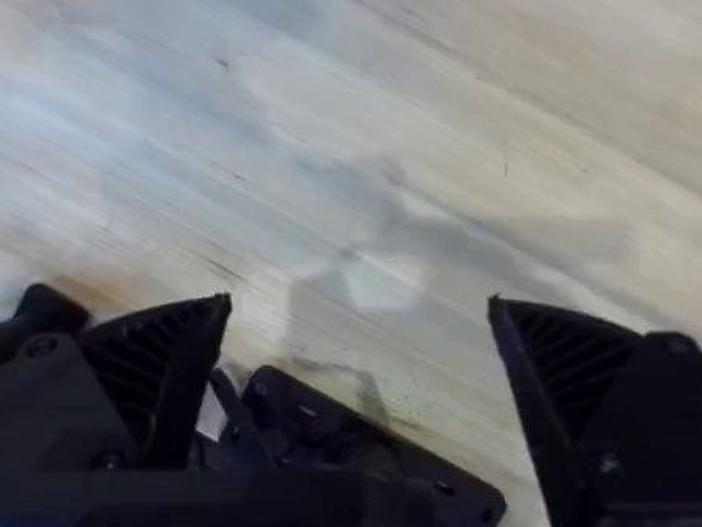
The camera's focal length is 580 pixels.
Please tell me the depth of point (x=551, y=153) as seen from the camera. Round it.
Around 39 centimeters.
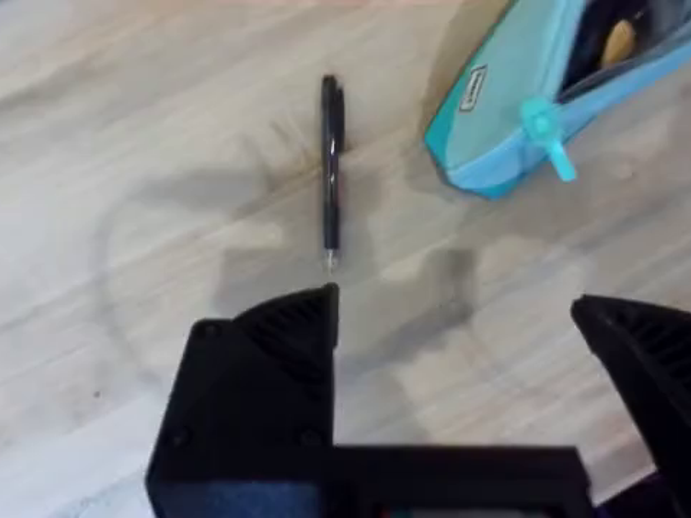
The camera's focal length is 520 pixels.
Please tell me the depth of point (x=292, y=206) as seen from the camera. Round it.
Around 39 centimeters.
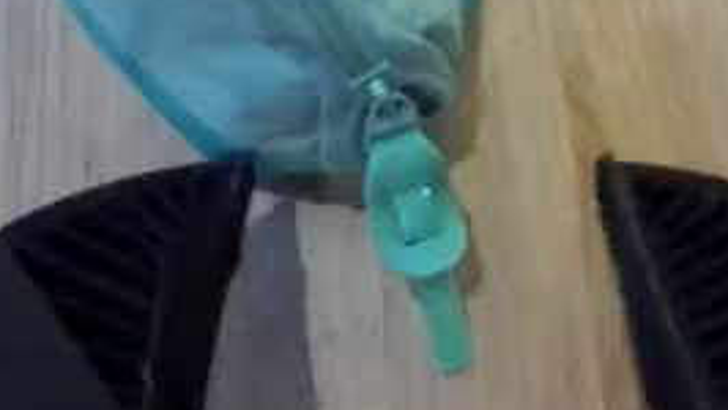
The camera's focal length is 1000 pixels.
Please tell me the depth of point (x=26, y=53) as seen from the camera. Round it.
Around 25 centimeters.
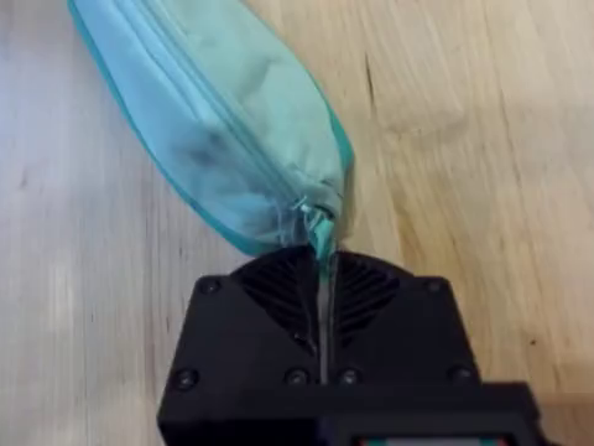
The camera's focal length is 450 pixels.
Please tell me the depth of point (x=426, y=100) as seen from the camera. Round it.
Around 24 centimeters.
